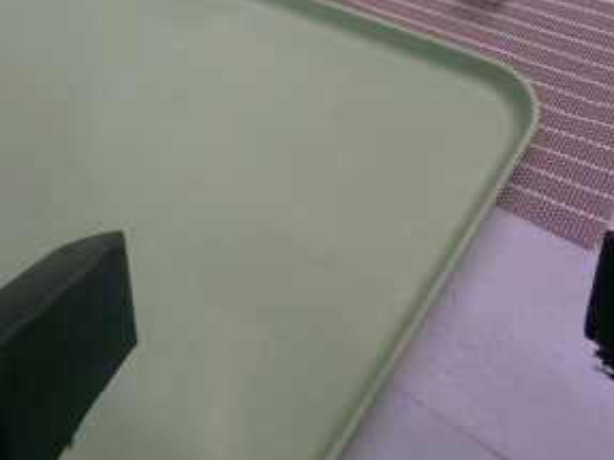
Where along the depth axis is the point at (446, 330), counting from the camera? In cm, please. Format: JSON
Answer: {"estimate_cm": 17.7}
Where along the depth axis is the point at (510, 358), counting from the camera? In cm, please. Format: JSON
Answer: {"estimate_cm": 17.0}
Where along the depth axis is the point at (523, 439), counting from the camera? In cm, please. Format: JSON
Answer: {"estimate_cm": 15.7}
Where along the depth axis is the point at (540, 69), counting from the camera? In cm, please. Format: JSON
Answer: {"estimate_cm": 23.3}
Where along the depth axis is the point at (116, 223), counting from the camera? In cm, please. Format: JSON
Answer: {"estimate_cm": 21.9}
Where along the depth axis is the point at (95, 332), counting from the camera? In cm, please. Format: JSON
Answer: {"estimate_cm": 7.8}
